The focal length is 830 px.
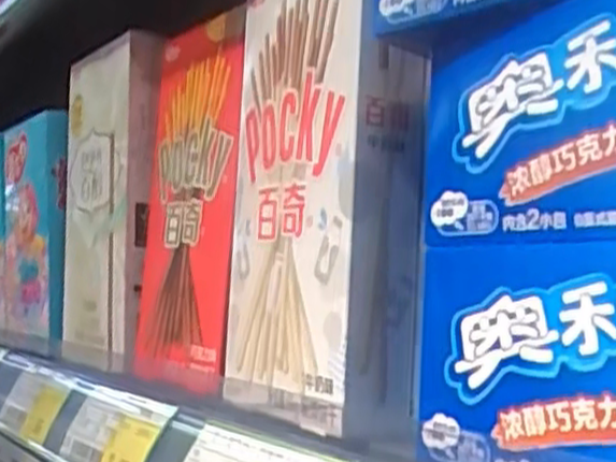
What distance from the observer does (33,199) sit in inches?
18.88

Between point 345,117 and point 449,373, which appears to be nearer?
point 449,373

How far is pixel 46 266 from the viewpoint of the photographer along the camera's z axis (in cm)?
46.0

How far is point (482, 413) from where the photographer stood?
18.7 centimetres

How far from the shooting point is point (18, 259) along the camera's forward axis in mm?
503

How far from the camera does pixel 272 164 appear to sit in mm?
278

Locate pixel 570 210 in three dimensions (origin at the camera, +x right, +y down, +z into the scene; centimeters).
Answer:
(5.7, -0.5, 17.7)

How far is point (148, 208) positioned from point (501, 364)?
23.9cm

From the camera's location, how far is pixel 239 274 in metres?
0.299

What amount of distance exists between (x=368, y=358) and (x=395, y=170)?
5.5 cm

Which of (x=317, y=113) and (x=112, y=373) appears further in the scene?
(x=112, y=373)

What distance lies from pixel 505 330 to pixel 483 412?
20 mm

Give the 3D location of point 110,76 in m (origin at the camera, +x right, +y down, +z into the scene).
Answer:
(-0.097, -0.076, 0.409)

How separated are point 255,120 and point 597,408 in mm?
175

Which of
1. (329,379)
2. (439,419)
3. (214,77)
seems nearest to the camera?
(439,419)

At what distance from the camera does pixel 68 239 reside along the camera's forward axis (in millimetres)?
452

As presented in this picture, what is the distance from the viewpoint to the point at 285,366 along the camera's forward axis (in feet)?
0.871

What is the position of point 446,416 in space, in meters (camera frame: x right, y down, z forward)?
(0.033, 0.044, 0.195)

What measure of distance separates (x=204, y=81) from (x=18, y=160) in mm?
201

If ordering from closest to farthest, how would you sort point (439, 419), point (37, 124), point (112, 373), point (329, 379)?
point (439, 419) < point (329, 379) < point (112, 373) < point (37, 124)

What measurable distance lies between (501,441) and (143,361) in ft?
0.723

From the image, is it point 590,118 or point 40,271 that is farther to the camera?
point 40,271

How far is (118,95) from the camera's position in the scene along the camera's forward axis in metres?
0.402
